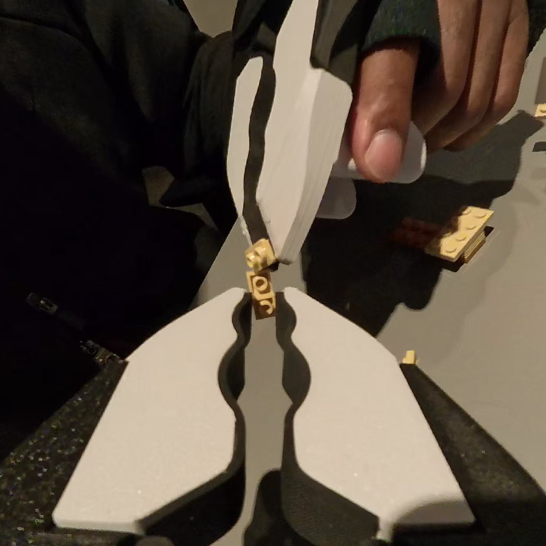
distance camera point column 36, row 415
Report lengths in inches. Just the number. 10.3
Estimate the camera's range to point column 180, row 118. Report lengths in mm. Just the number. 388
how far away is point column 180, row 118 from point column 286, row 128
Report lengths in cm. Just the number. 28.2
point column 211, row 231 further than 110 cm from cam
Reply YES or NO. NO
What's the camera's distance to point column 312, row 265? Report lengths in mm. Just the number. 264
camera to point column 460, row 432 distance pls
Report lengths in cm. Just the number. 7.6
